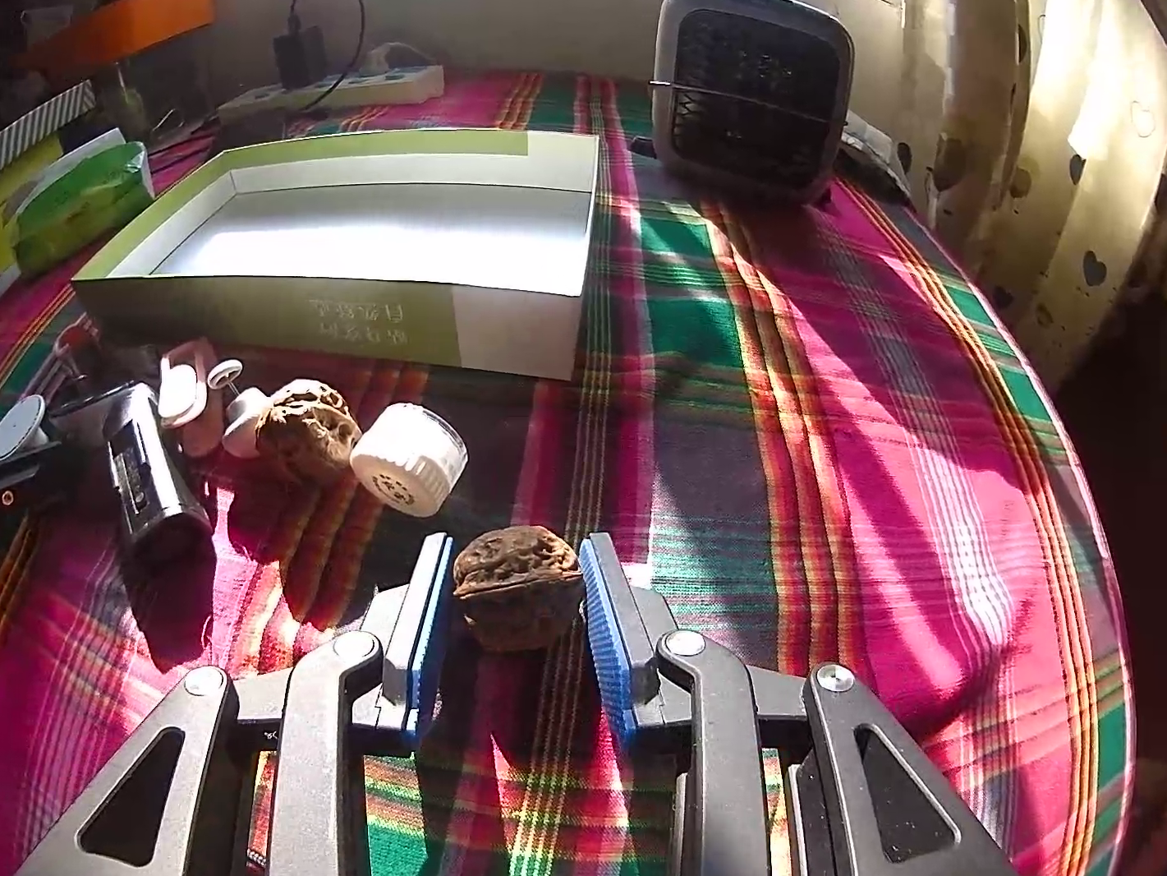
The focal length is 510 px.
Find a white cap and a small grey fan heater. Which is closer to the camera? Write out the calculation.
White cap: pixel (410, 471), depth ~ 12.0 cm
Small grey fan heater: pixel (751, 93), depth ~ 21.9 cm
Compare the depths: 12.0 < 21.9
Answer: white cap
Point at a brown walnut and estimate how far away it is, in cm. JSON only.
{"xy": [514, 587], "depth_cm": 10.3}
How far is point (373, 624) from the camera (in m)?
0.086
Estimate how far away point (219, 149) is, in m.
0.346
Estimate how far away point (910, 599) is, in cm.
11.3
